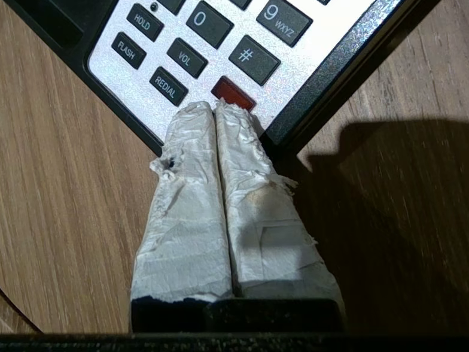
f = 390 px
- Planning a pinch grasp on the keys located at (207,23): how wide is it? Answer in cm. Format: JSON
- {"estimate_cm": 1.0}
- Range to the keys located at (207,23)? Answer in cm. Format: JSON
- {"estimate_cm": 13.8}
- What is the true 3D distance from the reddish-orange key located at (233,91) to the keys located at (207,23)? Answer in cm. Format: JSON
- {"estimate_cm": 2.6}
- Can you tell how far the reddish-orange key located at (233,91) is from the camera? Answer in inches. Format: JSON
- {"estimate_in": 5.4}
